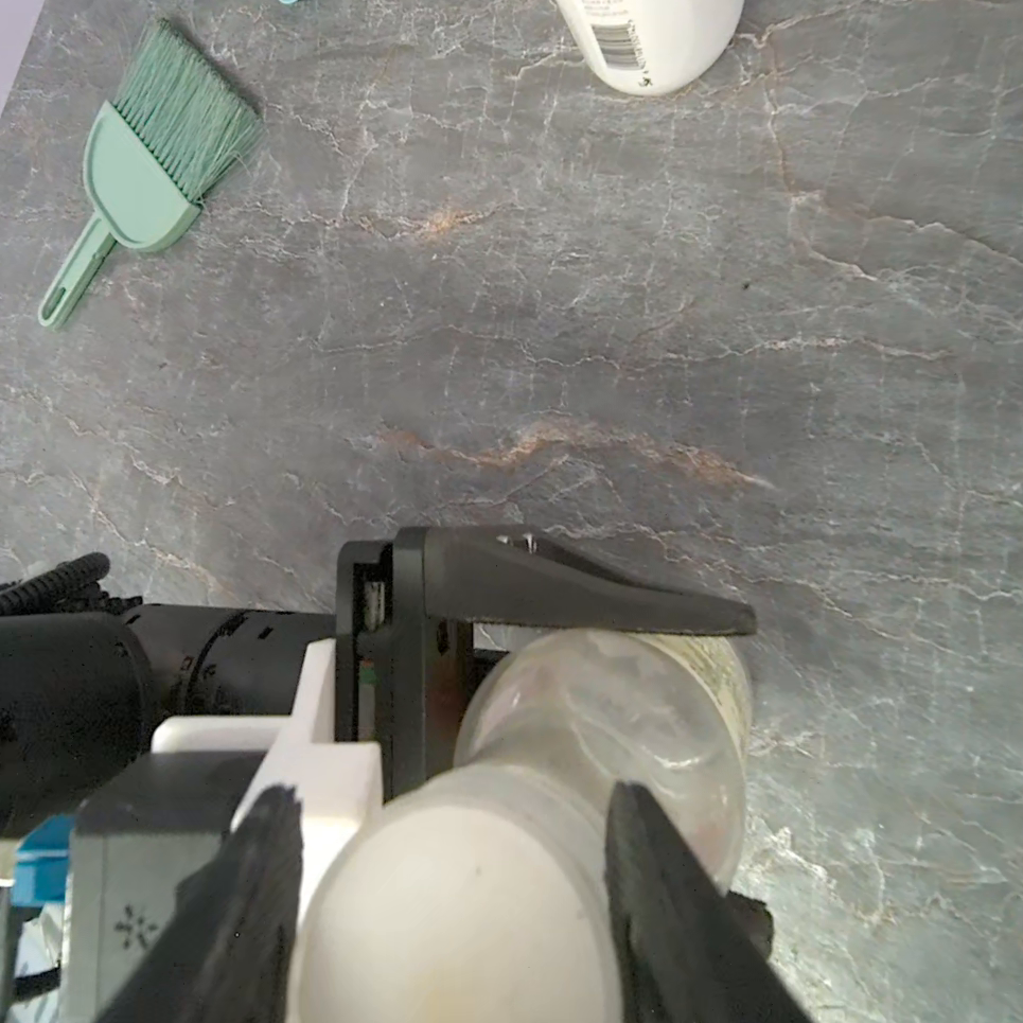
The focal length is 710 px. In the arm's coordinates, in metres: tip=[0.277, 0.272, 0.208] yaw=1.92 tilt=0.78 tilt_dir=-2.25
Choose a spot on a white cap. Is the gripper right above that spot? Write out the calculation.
White cap: pixel (452, 964)
Spot straight below the gripper: (451, 834)
Error right in the image ≈ 0.008 m
Error up in the image ≈ -0.007 m
Image right, in the arm's axes = (cos(yaw), sin(yaw)) = (cos(1.92), sin(1.92)) = (-0.342, 0.940)
Image up, in the arm's axes = (-sin(yaw), cos(yaw)) = (-0.940, -0.342)
Move = error right × image right + error up × image up = 0.008 × (-0.342, 0.940) + (-0.007) × (-0.940, -0.342) = (0.004, 0.010) m
Goal = tip + move = (0.277, 0.272) + (0.004, 0.010) = (0.281, 0.282) m
Distance to move = √(0.004² + 0.010²) = 0.011 m
Lined up (within 0.02 m)? 0.011 < 0.02, so yes
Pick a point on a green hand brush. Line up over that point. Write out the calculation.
Green hand brush: pixel (176, 124)
Spot straight below the gripper: (451, 834)
Error right in the image ≈ -0.281 m
Error up in the image ≈ 0.276 m
Image right, in the arm's axes = (cos(yaw), sin(yaw)) = (cos(1.92), sin(1.92)) = (-0.342, 0.940)
Image up, in the arm's axes = (-sin(yaw), cos(yaw)) = (-0.940, -0.342)
Move = error right × image right + error up × image up = -0.281 × (-0.342, 0.940) + 0.276 × (-0.940, -0.342) = (-0.163, -0.359) m
Goal = tip + move = (0.277, 0.272) + (-0.163, -0.359) = (0.114, -0.087) m
Distance to move = √((-0.163)² + (-0.359)²) = 0.394 m
Lined up already (within 0.02 m)? 0.394 ≥ 0.02, so no
